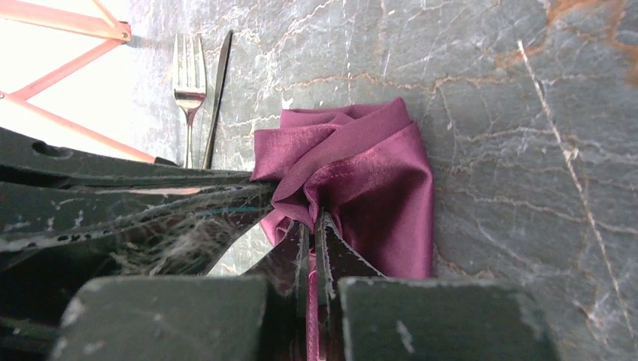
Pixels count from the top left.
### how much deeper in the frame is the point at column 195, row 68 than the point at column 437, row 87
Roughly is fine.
about 0.18 m

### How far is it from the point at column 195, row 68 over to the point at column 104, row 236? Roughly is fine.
about 0.24 m

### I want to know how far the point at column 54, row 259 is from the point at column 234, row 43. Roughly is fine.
about 0.19 m

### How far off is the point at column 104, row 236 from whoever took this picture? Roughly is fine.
about 0.09 m

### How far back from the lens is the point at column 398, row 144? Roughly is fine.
about 0.11 m

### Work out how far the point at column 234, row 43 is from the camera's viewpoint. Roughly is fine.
about 0.23 m

